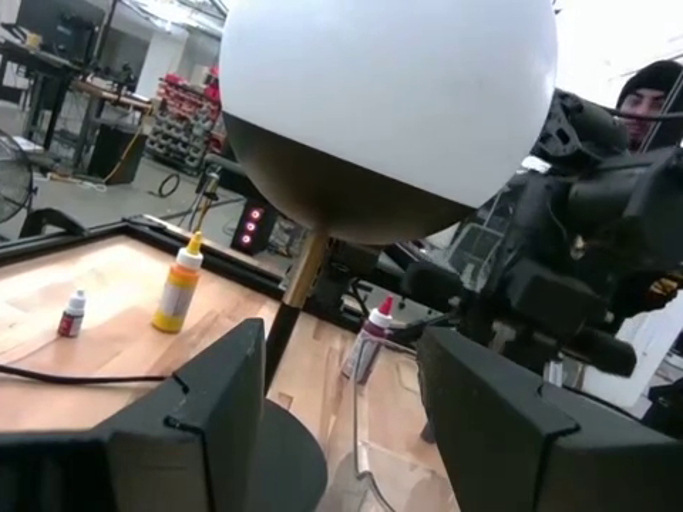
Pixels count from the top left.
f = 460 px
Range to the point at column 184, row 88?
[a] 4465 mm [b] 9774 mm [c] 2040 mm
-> a
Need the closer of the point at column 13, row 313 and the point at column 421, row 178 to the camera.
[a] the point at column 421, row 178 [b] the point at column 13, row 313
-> a
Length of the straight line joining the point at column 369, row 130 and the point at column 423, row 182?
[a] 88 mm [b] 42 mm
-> b
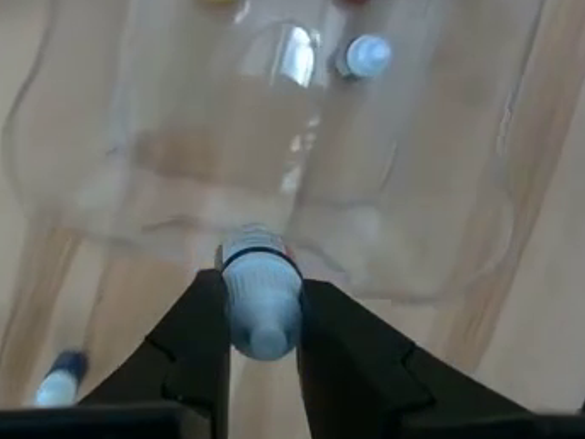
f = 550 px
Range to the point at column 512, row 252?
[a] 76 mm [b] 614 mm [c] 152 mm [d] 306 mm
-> d
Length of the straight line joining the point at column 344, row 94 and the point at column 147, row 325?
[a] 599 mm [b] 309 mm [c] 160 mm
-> c
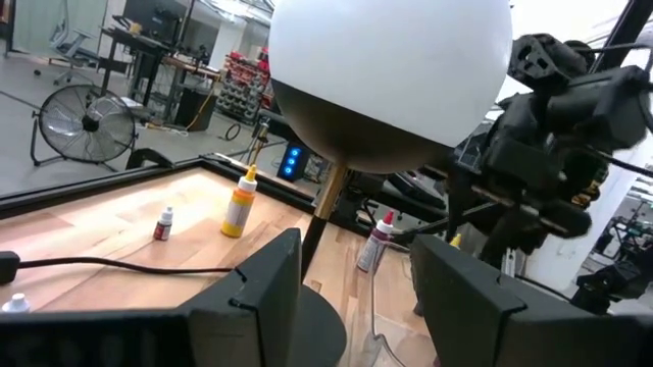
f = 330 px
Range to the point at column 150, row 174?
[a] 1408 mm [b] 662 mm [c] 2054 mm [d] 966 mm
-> b
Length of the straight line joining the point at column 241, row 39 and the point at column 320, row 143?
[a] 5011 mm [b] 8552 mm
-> a
